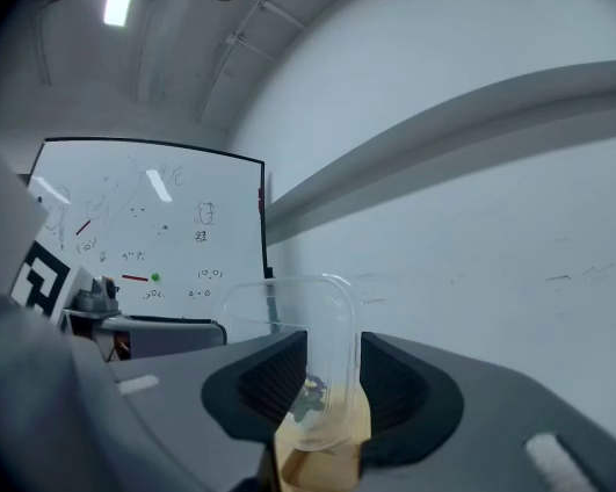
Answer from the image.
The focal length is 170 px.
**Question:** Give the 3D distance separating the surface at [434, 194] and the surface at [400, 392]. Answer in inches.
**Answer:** Around 22.0 in

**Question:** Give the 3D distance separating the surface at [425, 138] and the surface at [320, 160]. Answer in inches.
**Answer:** Around 14.6 in

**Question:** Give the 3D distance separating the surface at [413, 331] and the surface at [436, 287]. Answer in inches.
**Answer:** Around 6.6 in

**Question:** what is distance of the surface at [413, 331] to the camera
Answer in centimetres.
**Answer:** Around 46.8 cm

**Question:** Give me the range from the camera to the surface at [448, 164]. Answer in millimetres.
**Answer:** Around 396 mm

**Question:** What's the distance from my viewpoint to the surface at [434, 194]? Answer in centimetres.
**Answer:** Around 43.7 cm

